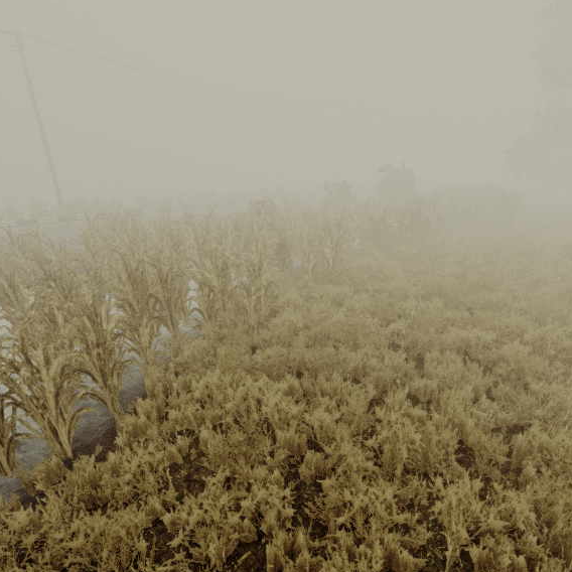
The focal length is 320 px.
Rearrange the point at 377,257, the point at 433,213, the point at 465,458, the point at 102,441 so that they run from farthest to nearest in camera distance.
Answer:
the point at 433,213, the point at 377,257, the point at 102,441, the point at 465,458

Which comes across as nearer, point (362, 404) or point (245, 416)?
point (362, 404)

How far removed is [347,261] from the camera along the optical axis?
33.9 feet

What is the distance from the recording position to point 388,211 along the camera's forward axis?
48.7ft

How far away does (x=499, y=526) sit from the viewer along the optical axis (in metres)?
2.53

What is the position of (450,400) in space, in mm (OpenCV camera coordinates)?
(2046, 1415, 3902)

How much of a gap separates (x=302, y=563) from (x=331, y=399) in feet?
7.24

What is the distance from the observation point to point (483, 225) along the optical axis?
16.4 meters

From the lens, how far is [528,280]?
7.92 metres

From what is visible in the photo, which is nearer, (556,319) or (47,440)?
(47,440)

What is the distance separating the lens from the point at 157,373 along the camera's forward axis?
4970 mm

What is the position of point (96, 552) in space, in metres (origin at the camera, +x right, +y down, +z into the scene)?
(-1.64, 2.31, 2.88)

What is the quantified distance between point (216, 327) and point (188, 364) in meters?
0.87

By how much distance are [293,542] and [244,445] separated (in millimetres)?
994

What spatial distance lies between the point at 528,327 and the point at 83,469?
6971 mm

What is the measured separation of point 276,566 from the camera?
2.73 metres

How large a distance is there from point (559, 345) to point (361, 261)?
5.46m

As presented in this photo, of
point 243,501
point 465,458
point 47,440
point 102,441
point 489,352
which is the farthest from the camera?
point 489,352

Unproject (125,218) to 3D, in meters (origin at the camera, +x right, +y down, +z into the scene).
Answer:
(-6.44, -2.74, 13.30)

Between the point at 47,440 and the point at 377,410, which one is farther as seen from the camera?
the point at 47,440

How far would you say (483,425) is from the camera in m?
3.80

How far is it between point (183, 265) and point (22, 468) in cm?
410
